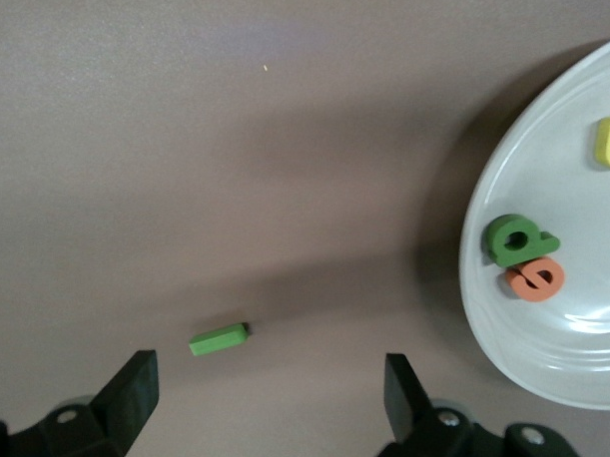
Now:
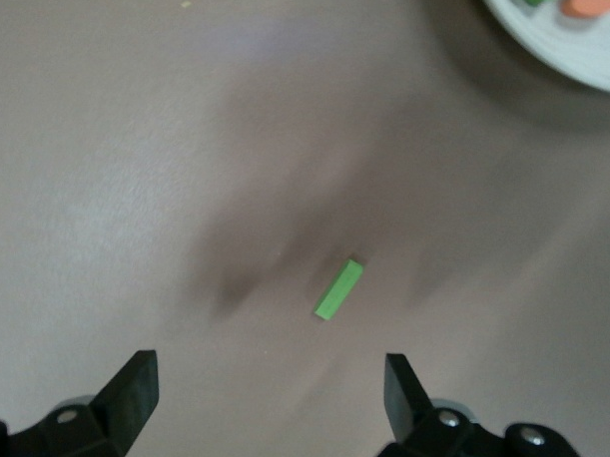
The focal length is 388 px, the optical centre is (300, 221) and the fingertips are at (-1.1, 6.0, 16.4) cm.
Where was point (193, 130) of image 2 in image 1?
[195, 154]
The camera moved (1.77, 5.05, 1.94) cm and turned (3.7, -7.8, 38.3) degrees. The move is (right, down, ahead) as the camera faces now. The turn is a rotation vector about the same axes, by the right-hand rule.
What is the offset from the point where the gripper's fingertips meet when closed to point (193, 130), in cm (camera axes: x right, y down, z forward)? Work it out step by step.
Same point in image 1: (195, 154)
Lens distortion: small
Corrected for the turn = (195, 154) rotated by (-3.7, 7.8, -38.3) degrees = (236, 239)
Disparity in y = 239 - 130 = 109 px
Pixels from centre = 239 - 221 = 18 px
Depth = (focal length · move down - pixels from centre · move ahead) / disparity = (388 · 5.05 - 18 · 1.94) / 109 = (1959.4 - 34.92) / 109 = 1924.48 / 109 = 17.7 cm
Right of the camera = (x - centre x) · depth / focal length = (193 - 300) · 17.7 / 388 = -4.9 cm
Down from the camera = (y - centre y) · depth / focal length = (130 - 221) · 17.7 / 388 = -4.2 cm
Offset = (right, down, depth) - fingertips = (-4.9, -4.2, 17.7) - (-1.1, 6.0, 16.4) = (-3.8, -10.2, 1.3) cm
If I closed now, would that point be between the fingertips? no
